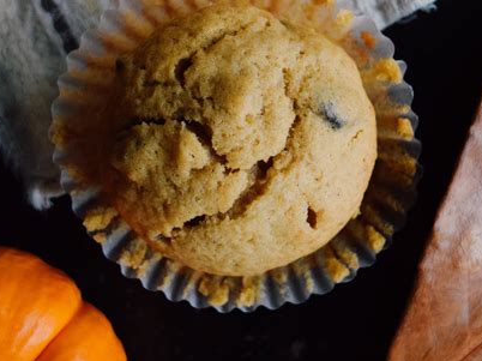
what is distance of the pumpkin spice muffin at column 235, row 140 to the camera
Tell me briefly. Maybe 35.0 cm.
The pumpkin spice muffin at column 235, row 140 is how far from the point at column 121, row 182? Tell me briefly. approx 3.3 cm
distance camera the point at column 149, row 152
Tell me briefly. Depth: 35.4 cm.
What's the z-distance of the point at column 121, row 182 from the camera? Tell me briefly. Depth: 36.2 cm.
